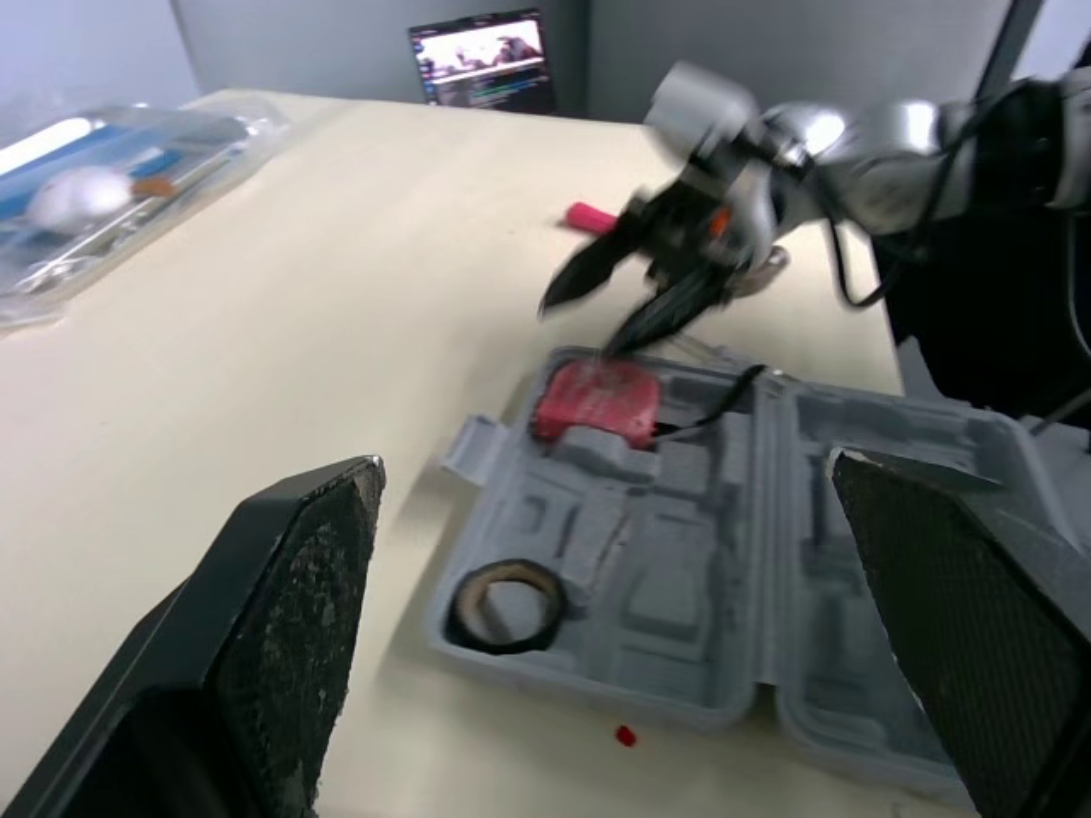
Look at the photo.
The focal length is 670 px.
teleop here, will the tape roll fit between the pads at 66 mm open?
Yes
From this vantage point, how far off is the tape roll? Report lengths in millimeters. Roughly is fine.
245 mm
